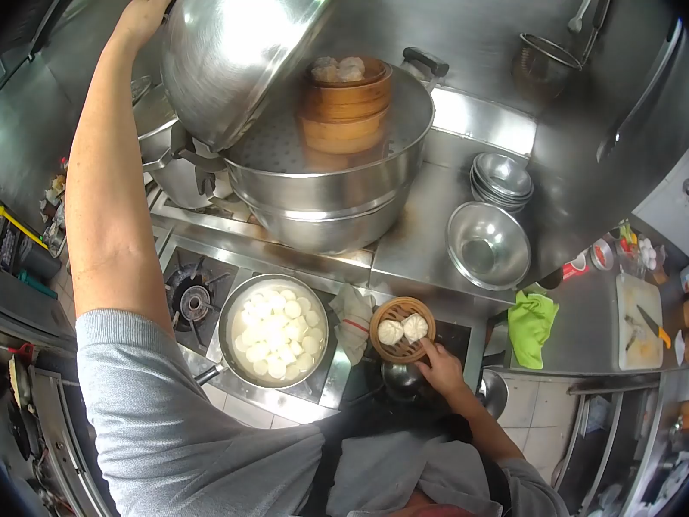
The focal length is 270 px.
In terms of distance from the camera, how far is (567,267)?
50.8 centimetres

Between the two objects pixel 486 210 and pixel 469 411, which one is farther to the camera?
pixel 486 210

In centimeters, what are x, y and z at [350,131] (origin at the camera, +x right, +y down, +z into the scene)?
(0.8, -19.2, 36.9)

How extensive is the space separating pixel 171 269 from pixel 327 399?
2.239 ft

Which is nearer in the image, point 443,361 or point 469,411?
point 469,411

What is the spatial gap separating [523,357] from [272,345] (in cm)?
62.7

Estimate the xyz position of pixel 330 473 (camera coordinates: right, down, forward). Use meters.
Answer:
(-0.014, 0.197, 0.184)

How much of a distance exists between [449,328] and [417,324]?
0.561ft

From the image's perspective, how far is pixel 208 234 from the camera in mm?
825

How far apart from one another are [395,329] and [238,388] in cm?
46.1

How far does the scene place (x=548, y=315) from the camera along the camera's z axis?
1.691 feet

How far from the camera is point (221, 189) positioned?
0.691m

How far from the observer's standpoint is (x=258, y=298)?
688mm

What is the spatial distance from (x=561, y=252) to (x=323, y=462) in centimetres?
68.2

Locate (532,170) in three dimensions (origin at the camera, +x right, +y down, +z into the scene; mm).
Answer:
(489, -229, 538)

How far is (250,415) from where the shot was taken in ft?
3.798

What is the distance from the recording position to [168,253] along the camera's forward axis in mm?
829

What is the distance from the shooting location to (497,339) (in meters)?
0.906

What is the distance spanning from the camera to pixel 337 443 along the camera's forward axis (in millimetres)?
247

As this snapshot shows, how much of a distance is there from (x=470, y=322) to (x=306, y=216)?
0.538 meters
